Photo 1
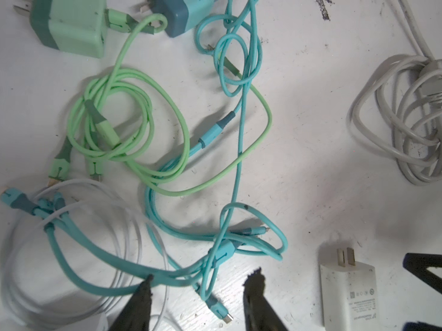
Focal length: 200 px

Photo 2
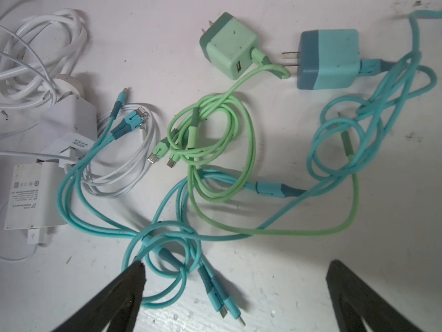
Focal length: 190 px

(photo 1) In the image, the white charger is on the right.
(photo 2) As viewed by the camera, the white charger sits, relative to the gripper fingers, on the left.
